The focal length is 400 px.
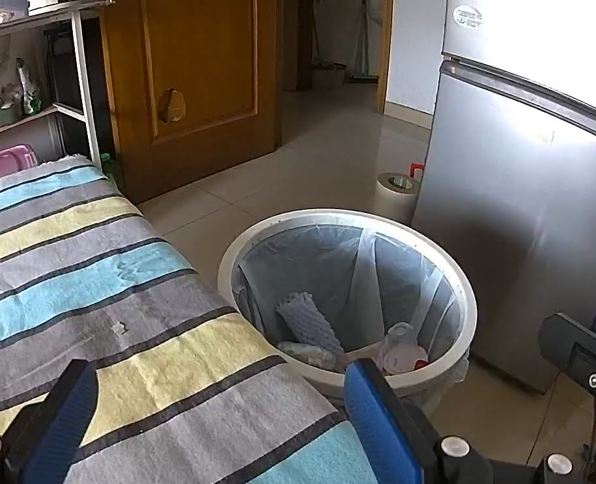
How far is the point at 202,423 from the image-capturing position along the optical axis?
18.6 cm

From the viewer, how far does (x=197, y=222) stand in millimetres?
1280

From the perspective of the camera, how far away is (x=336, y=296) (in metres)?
0.489

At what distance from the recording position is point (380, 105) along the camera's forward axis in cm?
261.5

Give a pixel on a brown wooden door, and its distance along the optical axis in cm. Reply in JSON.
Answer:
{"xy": [186, 6], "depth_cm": 115.7}

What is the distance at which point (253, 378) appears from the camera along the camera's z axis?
8.39 inches

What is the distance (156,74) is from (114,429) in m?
1.271

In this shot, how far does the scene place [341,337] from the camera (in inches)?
19.76

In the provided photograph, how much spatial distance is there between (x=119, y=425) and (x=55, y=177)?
0.345 metres

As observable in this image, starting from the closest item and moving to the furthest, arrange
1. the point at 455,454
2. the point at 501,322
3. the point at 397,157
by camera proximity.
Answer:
the point at 455,454, the point at 501,322, the point at 397,157

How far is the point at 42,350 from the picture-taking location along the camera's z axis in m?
0.207

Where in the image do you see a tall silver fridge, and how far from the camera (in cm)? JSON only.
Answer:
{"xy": [551, 136], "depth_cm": 59.1}

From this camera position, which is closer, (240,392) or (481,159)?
(240,392)

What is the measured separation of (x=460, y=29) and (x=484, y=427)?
78.8 centimetres

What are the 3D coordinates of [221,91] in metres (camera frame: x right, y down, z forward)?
(-0.276, -0.578, 1.441)

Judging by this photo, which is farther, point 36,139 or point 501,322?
point 36,139

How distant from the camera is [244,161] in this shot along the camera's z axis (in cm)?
169.6

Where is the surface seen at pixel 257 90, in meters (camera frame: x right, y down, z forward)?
(-0.150, -0.630, 1.587)

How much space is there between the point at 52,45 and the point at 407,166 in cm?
160.2
